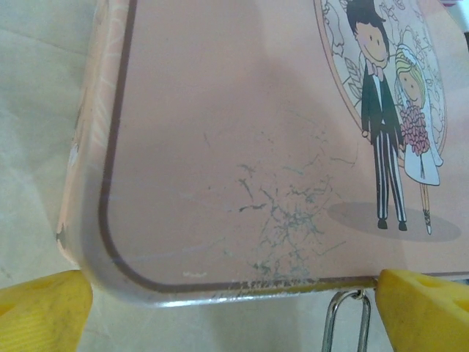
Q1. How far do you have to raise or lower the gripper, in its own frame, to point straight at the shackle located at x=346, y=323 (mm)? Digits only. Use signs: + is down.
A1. 116

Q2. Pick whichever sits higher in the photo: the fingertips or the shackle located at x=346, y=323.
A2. the fingertips

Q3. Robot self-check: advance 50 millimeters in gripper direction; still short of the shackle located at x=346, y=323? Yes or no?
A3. yes

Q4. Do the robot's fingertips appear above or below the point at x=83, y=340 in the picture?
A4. above

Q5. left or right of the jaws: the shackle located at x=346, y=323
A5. right

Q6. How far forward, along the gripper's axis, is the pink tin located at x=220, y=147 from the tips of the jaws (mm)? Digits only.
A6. 8

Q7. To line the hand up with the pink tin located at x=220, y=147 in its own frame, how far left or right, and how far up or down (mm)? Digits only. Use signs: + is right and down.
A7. -3, -45

